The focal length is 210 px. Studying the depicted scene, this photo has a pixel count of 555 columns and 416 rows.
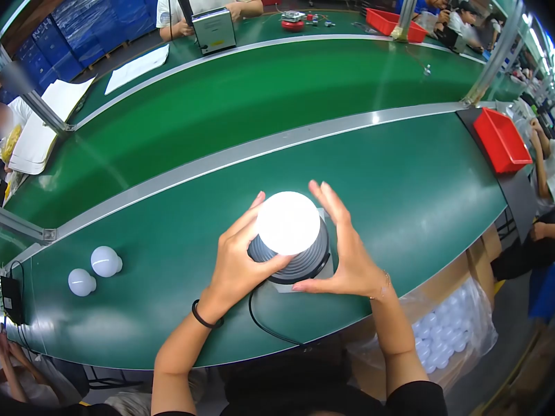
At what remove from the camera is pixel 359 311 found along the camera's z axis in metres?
0.316

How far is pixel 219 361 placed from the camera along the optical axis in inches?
11.28

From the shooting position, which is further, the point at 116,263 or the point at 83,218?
the point at 83,218

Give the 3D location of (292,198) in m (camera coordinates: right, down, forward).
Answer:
(0.015, -0.010, 0.211)

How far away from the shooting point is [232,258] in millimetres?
218

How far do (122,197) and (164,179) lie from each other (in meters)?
0.114

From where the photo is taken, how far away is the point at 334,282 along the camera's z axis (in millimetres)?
228

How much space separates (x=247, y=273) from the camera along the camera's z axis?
221 mm

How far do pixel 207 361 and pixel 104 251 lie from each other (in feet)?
0.909

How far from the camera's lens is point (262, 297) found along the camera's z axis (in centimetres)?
33.9

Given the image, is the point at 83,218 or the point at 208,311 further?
the point at 83,218

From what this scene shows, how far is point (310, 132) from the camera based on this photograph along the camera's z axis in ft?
1.406

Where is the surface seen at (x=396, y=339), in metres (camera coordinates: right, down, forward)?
(0.183, 0.199, 0.242)

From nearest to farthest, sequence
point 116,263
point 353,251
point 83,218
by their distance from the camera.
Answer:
point 353,251
point 116,263
point 83,218

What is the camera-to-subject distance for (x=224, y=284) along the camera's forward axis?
22.2 centimetres

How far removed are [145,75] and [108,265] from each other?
662 mm

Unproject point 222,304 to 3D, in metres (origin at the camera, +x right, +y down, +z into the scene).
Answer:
(-0.062, 0.112, 0.223)

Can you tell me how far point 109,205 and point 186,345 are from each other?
344mm

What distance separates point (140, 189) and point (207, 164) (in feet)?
0.510

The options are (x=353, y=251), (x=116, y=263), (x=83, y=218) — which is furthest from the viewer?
(x=83, y=218)

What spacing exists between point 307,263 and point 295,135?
0.276m

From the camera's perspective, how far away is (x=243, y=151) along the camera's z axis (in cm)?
40.3
